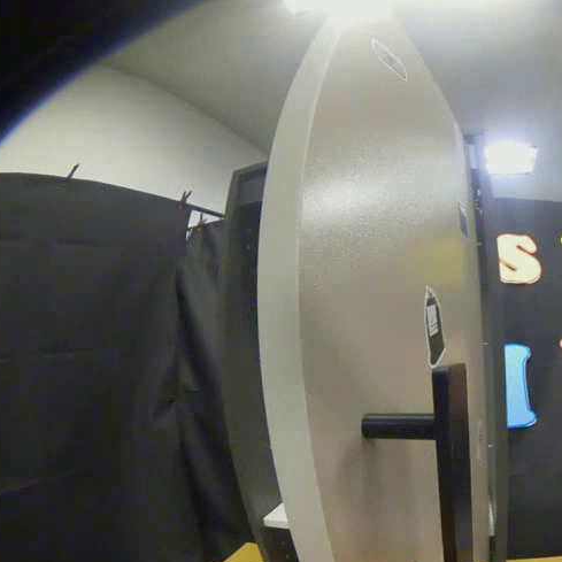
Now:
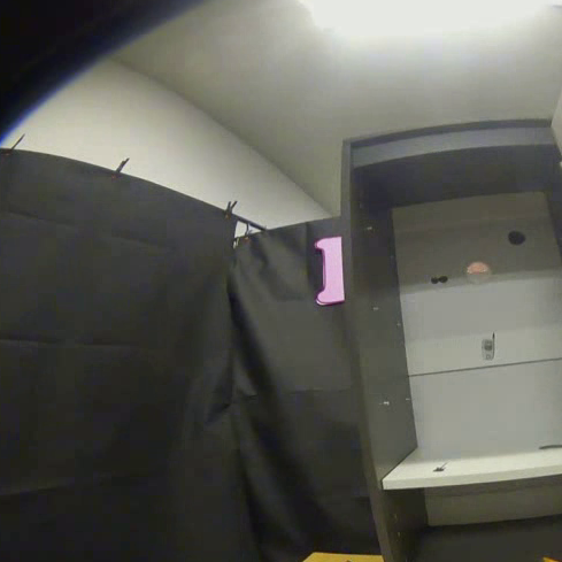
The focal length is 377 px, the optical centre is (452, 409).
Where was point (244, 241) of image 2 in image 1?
[196, 232]
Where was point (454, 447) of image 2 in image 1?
hidden
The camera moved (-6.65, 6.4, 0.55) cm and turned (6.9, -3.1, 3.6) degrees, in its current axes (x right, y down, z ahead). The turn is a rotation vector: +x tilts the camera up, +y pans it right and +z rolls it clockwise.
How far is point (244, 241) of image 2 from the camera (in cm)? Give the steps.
In image 1: (196, 232)
Lens distortion: too large to triangulate
Estimated depth ~ 47.2 cm
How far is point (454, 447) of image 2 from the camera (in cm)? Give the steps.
In image 1: hidden, so can't triangulate
Estimated depth ~ 29.9 cm
